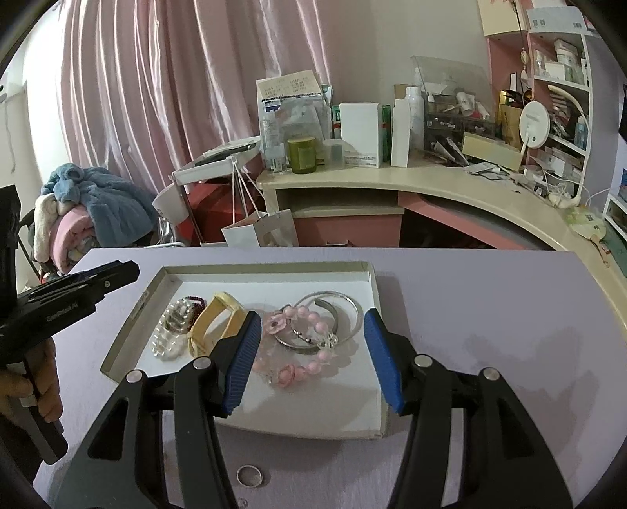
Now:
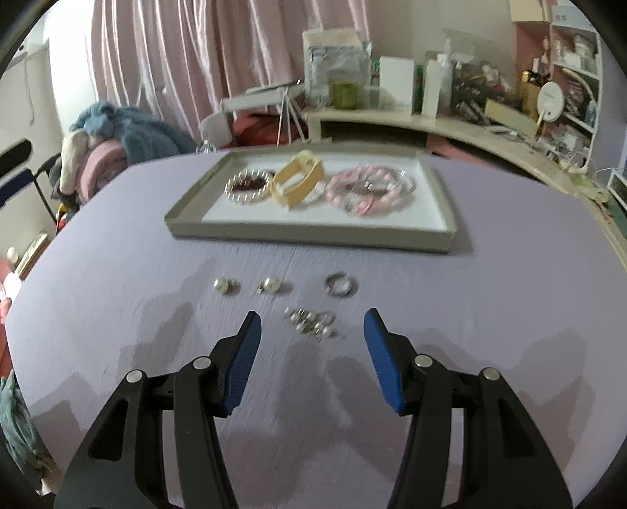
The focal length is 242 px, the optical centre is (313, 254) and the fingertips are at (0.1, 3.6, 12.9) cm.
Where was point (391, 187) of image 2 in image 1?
[321, 344]
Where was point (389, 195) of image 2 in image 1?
[319, 357]
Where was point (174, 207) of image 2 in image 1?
[108, 355]
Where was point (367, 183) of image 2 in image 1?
[296, 334]
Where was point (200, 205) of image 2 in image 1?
[133, 345]
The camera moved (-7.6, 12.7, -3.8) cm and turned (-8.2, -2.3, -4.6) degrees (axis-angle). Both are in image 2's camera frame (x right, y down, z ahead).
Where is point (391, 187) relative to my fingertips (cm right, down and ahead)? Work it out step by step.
In image 1: (321, 344)
Lens distortion: small
Corrected for the turn = (321, 344) rotated by (8.2, 2.3, 4.6) degrees = (325, 307)
Disparity in y = 307 − 187 = 120 px
Pixels from centre = 307 − 254 = 53 px
Depth = (focal length × move down − pixels from centre × move ahead) ÷ disparity = (242 × 12.7 − 53 × (-3.8)) ÷ 120 = (3073.4 − (-201.4)) ÷ 120 = 3274.8 ÷ 120 = 27.3 cm
Right of the camera ≈ 9.4 cm
Down from the camera ≈ -8.1 cm
From the fingertips = (right, down, depth) − fingertips = (9.4, -8.1, 27.3) − (0.1, 3.6, 12.9) = (9.3, -11.7, 14.4) cm
If I closed now, would that point be between the fingertips? no
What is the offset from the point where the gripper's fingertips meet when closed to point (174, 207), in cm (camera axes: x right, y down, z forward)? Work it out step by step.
In image 1: (108, 355)
Lens distortion: too large to triangulate
Depth ≈ 24.9 cm
Right of the camera ≈ -16.3 cm
Down from the camera ≈ -5.6 cm
From the fingertips = (right, down, depth) − fingertips = (-16.3, -5.6, 24.9) − (0.1, 3.6, 12.9) = (-16.4, -9.2, 12.0) cm
If I closed now, would that point be between the fingertips? no
